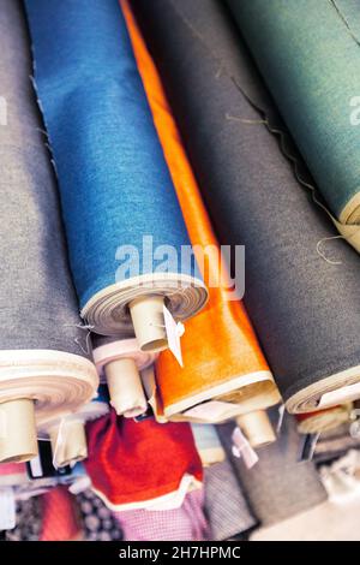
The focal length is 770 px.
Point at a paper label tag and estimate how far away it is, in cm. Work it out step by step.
Location: (173, 334)
Edges: (165, 305), (181, 366)
Span in pixels = √((181 - 165)² + (366 - 305)²) = 63 px
Actual span ≈ 7.2 cm
Depth = focal length × actual span / span in pixels = 770 × 7.2 / 63 = 88.0 cm
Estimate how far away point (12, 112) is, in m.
0.98
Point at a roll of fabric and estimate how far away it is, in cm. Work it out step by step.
Location: (142, 463)
Edges: (89, 452), (202, 475)
Span in pixels = √((202 - 89)² + (475 - 452)²) = 115 px
Actual span ≈ 15.5 cm
Depth = focal length × actual span / span in pixels = 770 × 15.5 / 115 = 103.8 cm
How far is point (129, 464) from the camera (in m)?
1.04
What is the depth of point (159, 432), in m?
1.05
